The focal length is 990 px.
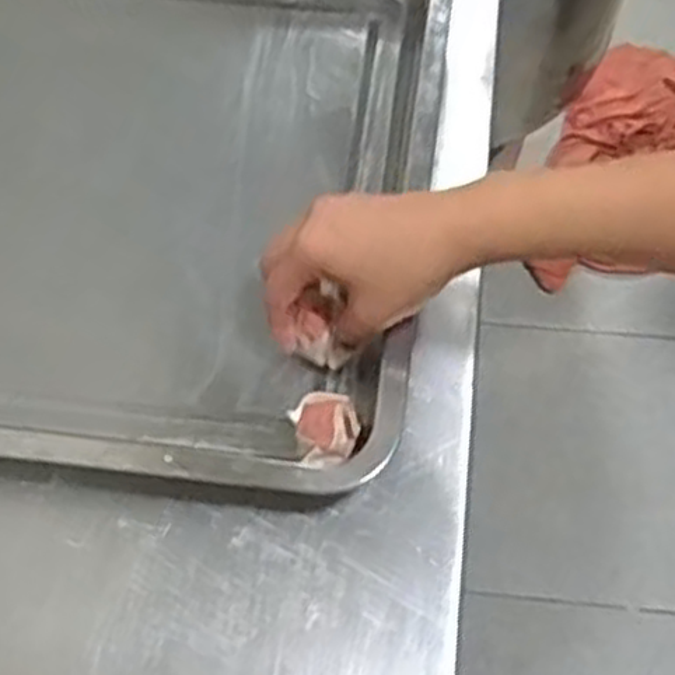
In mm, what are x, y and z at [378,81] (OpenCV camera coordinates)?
(27, -165, 666)

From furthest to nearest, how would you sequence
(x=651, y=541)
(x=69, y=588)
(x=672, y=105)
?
1. (x=672, y=105)
2. (x=651, y=541)
3. (x=69, y=588)

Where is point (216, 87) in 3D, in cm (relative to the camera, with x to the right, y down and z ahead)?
(-8.0, -16.4, 67.6)

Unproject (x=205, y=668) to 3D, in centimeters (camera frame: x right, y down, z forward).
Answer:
(-7.0, 17.4, 50.8)

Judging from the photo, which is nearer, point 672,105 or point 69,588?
point 69,588

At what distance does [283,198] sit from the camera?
25.14 inches

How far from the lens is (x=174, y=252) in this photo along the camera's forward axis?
64.4 cm

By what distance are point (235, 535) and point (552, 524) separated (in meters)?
0.89

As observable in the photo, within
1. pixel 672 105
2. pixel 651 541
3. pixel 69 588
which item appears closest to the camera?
pixel 69 588

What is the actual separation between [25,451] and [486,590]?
924 millimetres

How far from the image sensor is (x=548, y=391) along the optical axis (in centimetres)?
138.9

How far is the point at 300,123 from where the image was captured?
664 millimetres

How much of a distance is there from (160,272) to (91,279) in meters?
0.04

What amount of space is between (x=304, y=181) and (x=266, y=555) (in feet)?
0.79

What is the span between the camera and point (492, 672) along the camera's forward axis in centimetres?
126.8

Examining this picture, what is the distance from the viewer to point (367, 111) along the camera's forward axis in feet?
2.18

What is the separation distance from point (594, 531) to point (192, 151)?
90.3 centimetres

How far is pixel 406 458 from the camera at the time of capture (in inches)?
21.97

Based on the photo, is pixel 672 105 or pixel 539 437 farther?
pixel 672 105

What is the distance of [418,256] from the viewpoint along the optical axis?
478mm

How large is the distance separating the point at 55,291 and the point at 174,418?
12.9cm

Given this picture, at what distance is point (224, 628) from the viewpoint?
0.52 m
